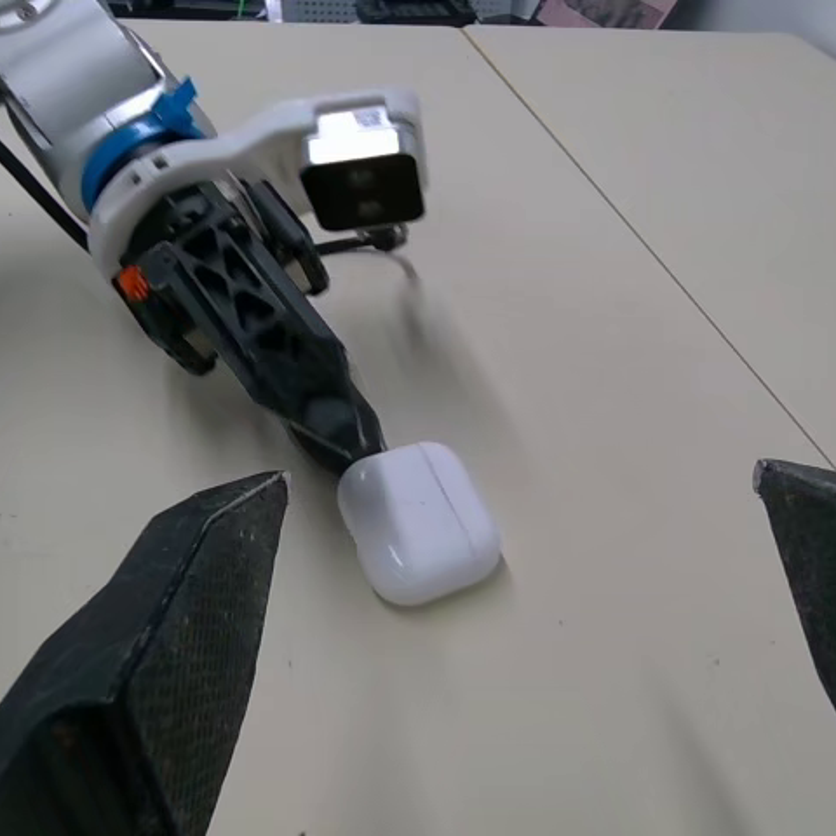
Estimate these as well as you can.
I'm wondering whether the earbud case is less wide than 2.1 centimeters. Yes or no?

no

